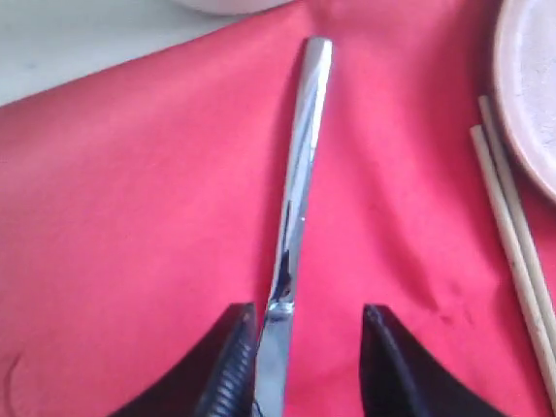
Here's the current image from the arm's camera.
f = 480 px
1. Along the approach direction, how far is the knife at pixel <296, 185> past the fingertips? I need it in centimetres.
9.1 centimeters
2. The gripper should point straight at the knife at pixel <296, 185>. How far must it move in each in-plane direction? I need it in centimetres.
left 0.7 centimeters, then up 1.2 centimeters
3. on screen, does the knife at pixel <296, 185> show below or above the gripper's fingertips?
above
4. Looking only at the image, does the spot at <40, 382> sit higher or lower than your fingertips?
lower
